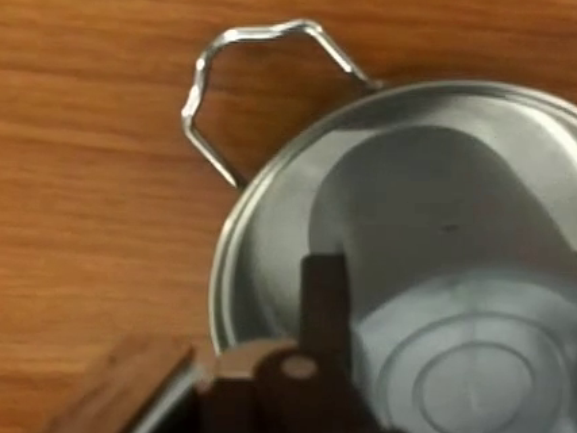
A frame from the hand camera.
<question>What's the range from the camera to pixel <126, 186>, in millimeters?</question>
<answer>249</answer>
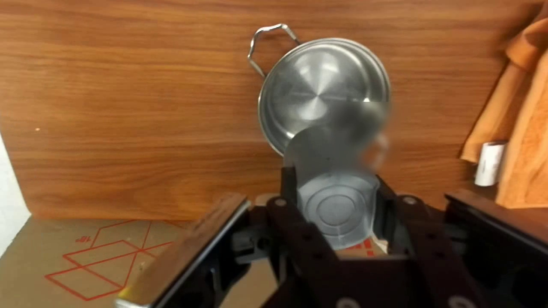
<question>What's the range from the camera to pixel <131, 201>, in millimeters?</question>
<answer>326</answer>
